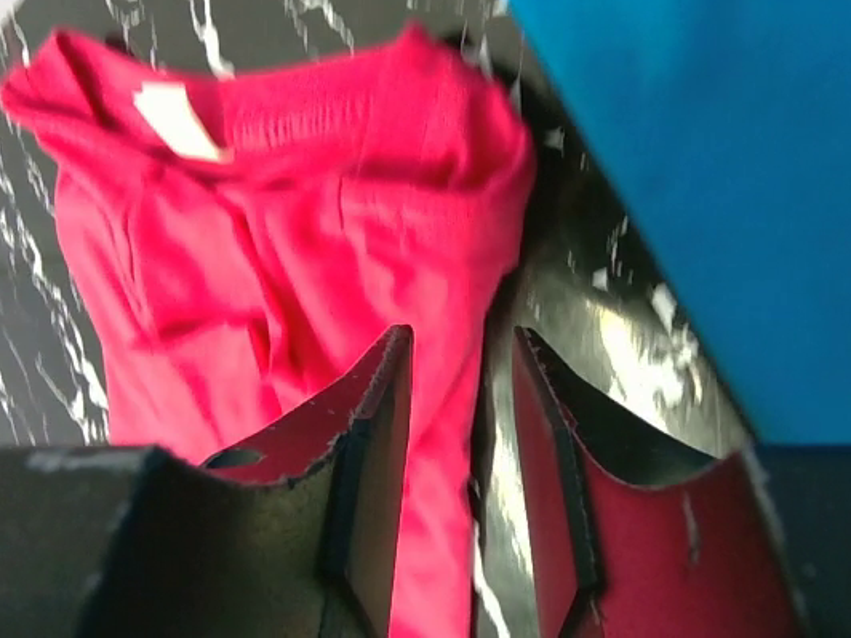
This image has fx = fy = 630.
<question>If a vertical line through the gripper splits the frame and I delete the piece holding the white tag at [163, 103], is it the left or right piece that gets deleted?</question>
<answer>Left.</answer>
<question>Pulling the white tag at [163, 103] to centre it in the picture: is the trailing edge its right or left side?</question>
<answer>Left.</answer>
